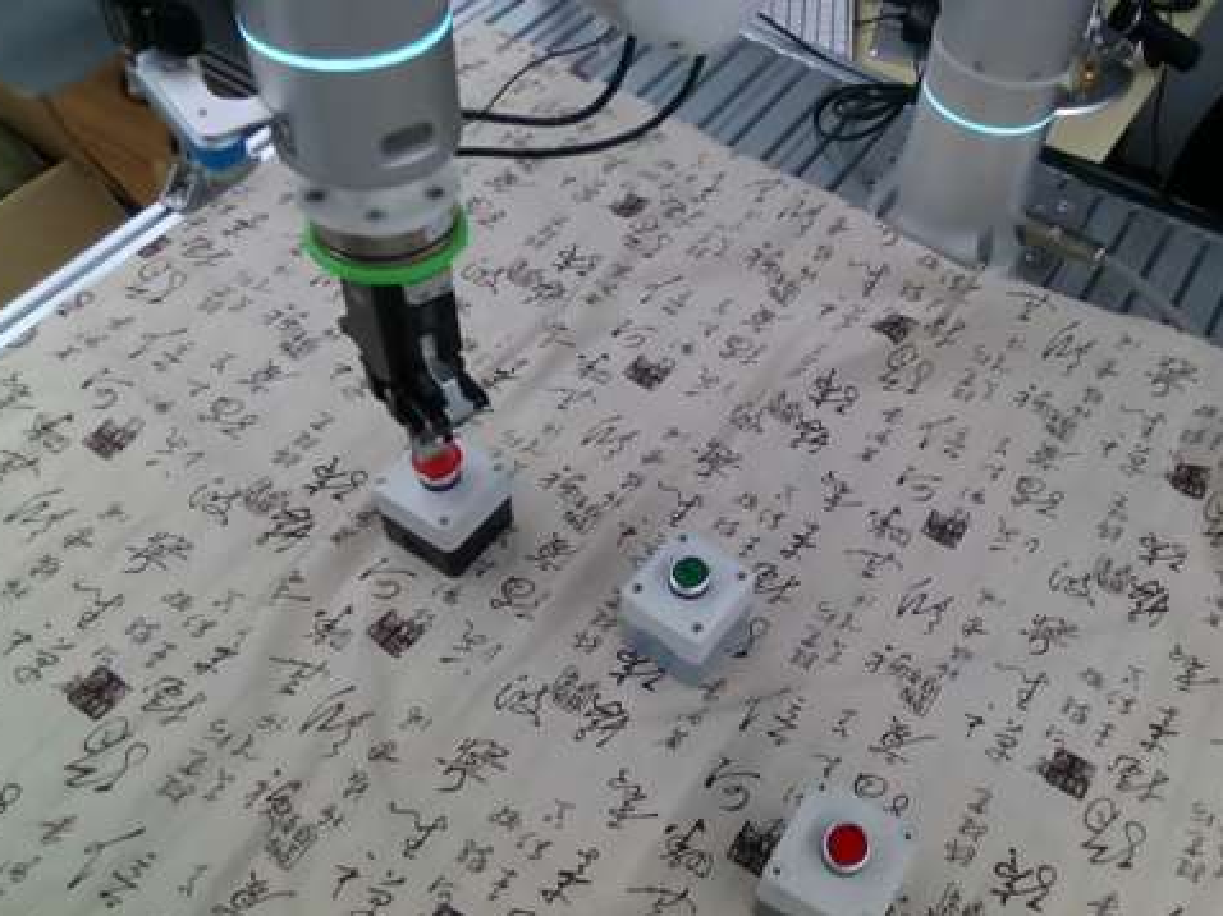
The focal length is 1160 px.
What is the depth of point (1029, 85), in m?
0.98
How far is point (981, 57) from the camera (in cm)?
97.0
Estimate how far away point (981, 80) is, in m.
0.98
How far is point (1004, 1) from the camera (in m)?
0.93
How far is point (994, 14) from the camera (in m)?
0.94
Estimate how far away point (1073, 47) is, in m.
0.98
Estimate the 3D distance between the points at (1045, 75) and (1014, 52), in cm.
4.0
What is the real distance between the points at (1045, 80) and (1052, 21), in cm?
5.8
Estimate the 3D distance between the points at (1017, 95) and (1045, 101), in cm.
3.3
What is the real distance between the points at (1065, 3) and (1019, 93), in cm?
8.5
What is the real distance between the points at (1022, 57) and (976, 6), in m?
0.06
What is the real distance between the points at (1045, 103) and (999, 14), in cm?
10.2
